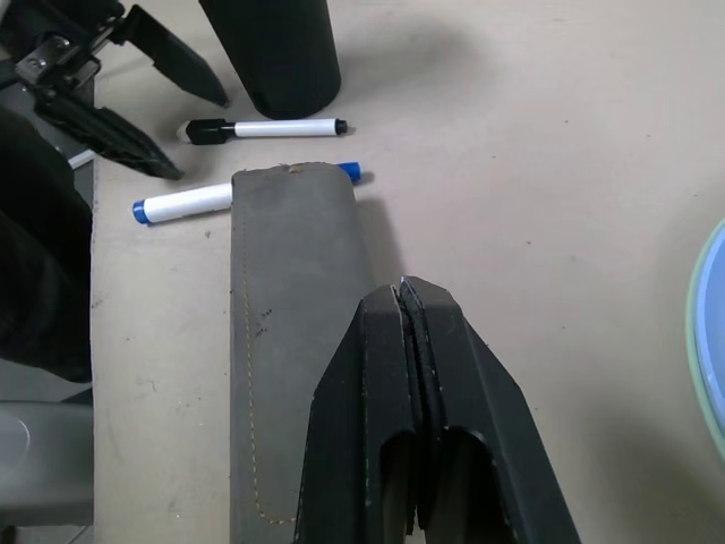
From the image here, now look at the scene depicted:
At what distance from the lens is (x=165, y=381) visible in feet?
0.65

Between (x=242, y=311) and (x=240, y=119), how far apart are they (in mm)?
175

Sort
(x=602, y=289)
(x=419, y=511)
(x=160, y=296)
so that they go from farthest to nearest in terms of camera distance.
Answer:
(x=160, y=296) > (x=602, y=289) > (x=419, y=511)

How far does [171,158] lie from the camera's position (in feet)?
0.94

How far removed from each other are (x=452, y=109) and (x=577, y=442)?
188 mm

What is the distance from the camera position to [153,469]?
0.581 feet

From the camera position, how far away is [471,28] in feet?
0.98

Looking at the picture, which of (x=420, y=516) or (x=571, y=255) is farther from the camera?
(x=571, y=255)

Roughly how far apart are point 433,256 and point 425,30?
19.3 cm

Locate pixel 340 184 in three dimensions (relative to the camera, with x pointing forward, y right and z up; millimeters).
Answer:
(204, -8, 39)

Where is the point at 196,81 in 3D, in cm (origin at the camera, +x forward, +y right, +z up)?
(29.2, -10.7, 12.4)

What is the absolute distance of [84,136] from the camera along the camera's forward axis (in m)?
0.24

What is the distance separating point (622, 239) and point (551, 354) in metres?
0.06

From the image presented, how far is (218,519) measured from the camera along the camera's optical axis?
16.2cm

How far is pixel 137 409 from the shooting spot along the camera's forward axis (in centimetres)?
19.3

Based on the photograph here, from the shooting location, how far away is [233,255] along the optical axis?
0.19m

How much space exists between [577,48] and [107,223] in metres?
0.30

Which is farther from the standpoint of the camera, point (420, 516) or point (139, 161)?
point (139, 161)

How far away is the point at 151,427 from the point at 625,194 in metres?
0.23

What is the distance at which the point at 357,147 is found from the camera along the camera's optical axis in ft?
0.84

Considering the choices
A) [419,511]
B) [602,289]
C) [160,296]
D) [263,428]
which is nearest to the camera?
[419,511]

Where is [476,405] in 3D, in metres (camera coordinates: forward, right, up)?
(0.061, 0.016, -0.019)

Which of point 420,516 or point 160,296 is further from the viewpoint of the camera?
point 160,296
